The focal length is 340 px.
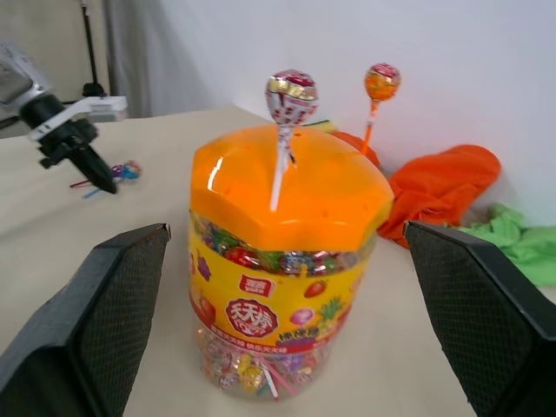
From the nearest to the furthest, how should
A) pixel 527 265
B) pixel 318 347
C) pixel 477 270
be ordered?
pixel 477 270 < pixel 318 347 < pixel 527 265

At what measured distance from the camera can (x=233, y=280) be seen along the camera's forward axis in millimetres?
222

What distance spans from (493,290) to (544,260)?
54.9 cm

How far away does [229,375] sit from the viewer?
0.286 m

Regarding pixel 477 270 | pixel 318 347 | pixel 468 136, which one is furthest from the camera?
pixel 468 136

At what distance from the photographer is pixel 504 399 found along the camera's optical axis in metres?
0.062

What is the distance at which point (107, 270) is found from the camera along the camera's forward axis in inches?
2.69

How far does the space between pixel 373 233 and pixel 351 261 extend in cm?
2.3

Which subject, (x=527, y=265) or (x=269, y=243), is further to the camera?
(x=527, y=265)

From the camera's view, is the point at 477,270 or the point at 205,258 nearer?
the point at 477,270

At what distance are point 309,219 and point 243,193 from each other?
0.134ft

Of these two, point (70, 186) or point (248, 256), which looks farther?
point (70, 186)

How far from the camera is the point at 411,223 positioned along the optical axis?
0.103 m

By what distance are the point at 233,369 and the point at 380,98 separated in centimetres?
24.4

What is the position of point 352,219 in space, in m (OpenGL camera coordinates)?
(0.046, -0.008, -0.197)

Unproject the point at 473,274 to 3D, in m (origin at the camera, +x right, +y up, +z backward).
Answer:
(0.042, -0.014, -0.070)

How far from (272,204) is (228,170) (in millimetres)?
41

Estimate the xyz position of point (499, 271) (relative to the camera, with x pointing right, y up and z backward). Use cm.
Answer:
(4.6, -1.3, -6.8)

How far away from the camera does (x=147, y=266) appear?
8.4 cm

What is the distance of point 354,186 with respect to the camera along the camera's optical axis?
210 millimetres

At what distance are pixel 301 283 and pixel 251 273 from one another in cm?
3.2

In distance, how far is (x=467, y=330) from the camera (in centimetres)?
7.1

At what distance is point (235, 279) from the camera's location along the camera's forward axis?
0.221m
